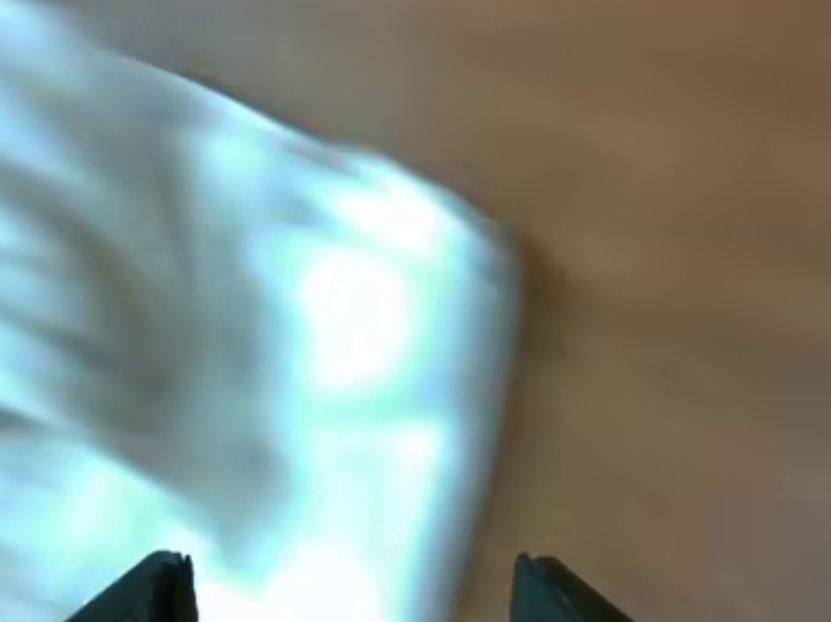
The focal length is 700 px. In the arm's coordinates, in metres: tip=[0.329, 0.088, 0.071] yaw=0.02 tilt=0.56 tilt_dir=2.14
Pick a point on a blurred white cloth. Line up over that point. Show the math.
Blurred white cloth: at (104, 334)
Going straight down, the gripper lands at: (456, 484)
Error right in the picture: about -0.106 m
Error up in the picture: about 0.038 m
Picture right, in the arm's axes = (cos(yaw), sin(yaw)) = (cos(0.02), sin(0.02)) = (1.000, 0.020)
Picture up, in the arm's axes = (-sin(yaw), cos(yaw)) = (-0.020, 1.000)
Move = error right * picture right + error up * picture up = -0.106 * (1.000, 0.020) + 0.038 * (-0.020, 1.000) = (-0.107, 0.036) m
Goal = tip + move = (0.329, 0.088) + (-0.107, 0.036) = (0.222, 0.124) m
Length of the move = sqrt((-0.107)^2 + 0.036^2) = 0.113 m
Already lined up (within 0.02 m)? 0.113 >= 0.02, so no
